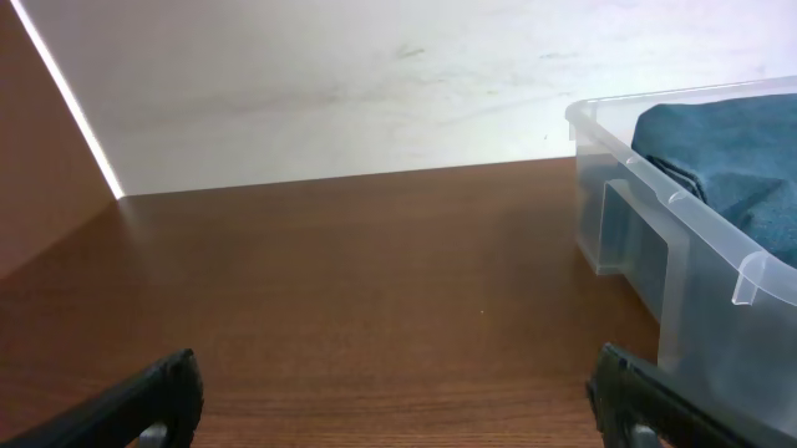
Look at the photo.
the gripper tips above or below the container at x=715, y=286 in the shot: below
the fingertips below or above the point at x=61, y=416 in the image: above
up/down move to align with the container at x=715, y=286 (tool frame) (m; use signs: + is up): -0.05
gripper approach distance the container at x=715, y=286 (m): 0.11
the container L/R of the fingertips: right
